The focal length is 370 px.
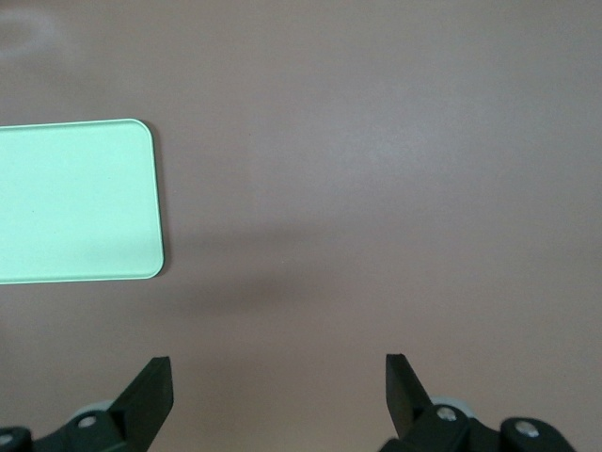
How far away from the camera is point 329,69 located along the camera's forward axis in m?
0.572

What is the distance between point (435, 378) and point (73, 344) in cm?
64.5

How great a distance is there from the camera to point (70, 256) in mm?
625

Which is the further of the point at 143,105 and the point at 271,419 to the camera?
the point at 271,419

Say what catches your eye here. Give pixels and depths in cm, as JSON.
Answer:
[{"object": "tray", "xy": [75, 202], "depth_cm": 61.3}]

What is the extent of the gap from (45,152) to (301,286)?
0.486 meters

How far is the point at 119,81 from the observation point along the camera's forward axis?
59.0 centimetres

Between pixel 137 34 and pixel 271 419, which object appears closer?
pixel 137 34

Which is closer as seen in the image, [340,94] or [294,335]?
[340,94]

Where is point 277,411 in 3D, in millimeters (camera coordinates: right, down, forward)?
(-47, 329, 646)

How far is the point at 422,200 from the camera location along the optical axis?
589 millimetres

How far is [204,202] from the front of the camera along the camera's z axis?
60.8 cm

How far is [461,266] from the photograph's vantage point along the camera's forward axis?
23.57 inches

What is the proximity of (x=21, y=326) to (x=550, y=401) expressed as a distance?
37.08 inches

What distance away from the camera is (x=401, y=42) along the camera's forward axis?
0.562 metres

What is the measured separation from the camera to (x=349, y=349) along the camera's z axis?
2.053 feet

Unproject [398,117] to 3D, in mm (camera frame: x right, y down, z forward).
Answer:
(151, -175, 575)

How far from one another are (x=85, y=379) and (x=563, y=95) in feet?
3.082
